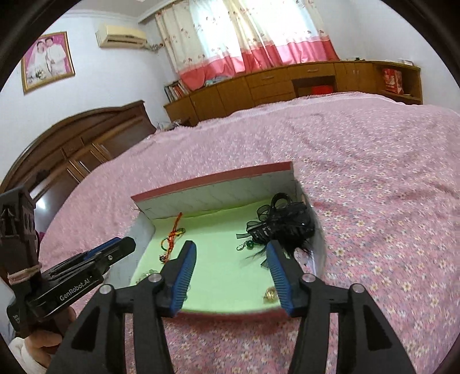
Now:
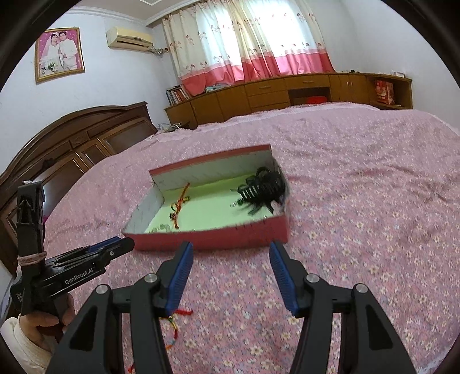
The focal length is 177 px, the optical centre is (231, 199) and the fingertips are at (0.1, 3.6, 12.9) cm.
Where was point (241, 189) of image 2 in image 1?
[252, 228]
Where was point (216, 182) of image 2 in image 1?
[217, 212]
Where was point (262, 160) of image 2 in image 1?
[280, 184]
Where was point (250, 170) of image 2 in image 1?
[263, 196]
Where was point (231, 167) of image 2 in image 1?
[237, 192]
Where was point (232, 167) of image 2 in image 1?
[237, 193]
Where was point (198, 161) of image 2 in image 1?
[191, 185]
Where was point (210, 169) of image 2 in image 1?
[208, 195]
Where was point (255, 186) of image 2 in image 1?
[271, 225]
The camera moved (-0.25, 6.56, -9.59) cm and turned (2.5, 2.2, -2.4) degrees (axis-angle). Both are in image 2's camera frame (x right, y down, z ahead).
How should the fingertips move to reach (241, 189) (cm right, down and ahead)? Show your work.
Same point in image 1: (252, 228)
Lens distortion: small
With the camera's turn undone = (252, 228) rotated by (-2.5, -2.2, 2.4) degrees = (244, 237)
Parallax in y = 237 − 189 = 48 px
Pixels from centre = 237 − 199 = 38 px
Depth = (focal length × move down − pixels from centre × move ahead) ÷ parallax = (177 × 6.56 − 38 × (-9.59)) ÷ 48 = (1161.12 − (-364.42)) ÷ 48 = 1525.54 ÷ 48 = 31.8 cm
Right of the camera = (x − centre x) × depth ÷ focal length = (241 − 231) × 31.8 ÷ 177 = 1.8 cm
Down from the camera = (y − centre y) × depth ÷ focal length = (189 − 199) × 31.8 ÷ 177 = -1.8 cm
From the fingertips = (right, down, depth) − fingertips = (1.8, -1.8, 31.8) − (0.1, 3.6, 12.9) = (1.7, -5.4, 18.9) cm
Would the fingertips close on that exact spot? no
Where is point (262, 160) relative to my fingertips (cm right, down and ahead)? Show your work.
Same point in image 1: (280, 184)
Lens distortion: small
With the camera's turn undone = (280, 184) rotated by (-2.5, -2.2, 2.4) degrees = (273, 194)
Parallax in y = 194 − 160 = 34 px
Pixels from centre = 194 − 199 = -5 px
Depth = (focal length × move down − pixels from centre × move ahead) ÷ parallax = (177 × 6.56 − (-5) × (-9.59)) ÷ 34 = (1161.12 − 47.95) ÷ 34 = 1113.17 ÷ 34 = 32.7 cm
Right of the camera ≈ 6.0 cm
Down from the camera ≈ -7.3 cm
From the fingertips = (right, down, depth) − fingertips = (6.0, -7.3, 32.7) − (0.1, 3.6, 12.9) = (5.9, -10.9, 19.8) cm
Would the fingertips close on that exact spot? no
